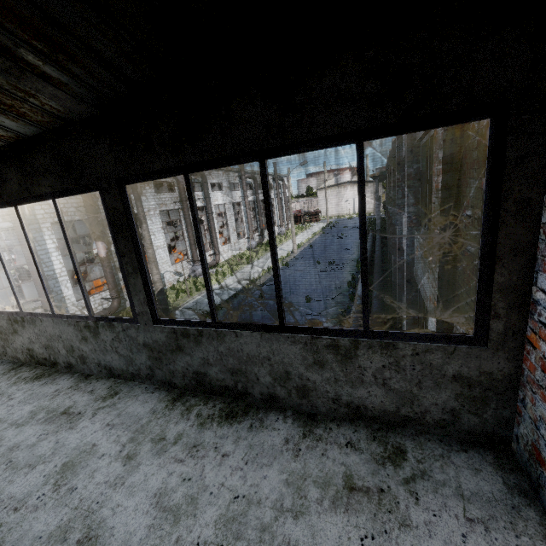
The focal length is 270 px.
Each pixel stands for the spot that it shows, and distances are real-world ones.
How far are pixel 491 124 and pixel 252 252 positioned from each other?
33428 millimetres

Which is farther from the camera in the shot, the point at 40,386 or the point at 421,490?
the point at 40,386

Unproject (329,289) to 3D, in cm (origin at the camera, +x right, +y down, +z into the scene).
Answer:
(405, 119, 1950)

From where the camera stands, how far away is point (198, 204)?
2970 centimetres

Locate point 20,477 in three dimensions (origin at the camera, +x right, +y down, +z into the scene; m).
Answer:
(-2.11, 1.70, 2.28)

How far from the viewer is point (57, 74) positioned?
6.60 feet

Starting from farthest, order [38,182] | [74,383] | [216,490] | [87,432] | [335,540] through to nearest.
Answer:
[74,383] → [38,182] → [87,432] → [216,490] → [335,540]

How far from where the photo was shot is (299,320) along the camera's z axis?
15.3m

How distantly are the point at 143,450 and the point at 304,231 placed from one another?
51283 mm

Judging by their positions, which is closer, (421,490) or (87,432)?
(421,490)

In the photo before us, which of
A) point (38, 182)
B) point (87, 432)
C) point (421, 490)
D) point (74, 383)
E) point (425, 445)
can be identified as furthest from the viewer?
point (74, 383)

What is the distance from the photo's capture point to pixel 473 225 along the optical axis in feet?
8.99

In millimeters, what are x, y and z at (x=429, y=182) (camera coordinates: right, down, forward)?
(3378, -1942, 5891)

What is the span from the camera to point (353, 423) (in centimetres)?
239

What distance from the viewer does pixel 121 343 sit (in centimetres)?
327

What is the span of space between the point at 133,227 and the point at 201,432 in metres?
2.06

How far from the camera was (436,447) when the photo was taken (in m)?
2.09

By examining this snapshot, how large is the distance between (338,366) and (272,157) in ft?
5.84

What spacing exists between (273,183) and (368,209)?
1271 inches

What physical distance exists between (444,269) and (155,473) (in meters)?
3.73

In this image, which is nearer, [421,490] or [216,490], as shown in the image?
[421,490]

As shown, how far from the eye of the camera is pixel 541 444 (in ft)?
5.37

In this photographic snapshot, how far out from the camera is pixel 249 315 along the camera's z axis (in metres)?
16.8
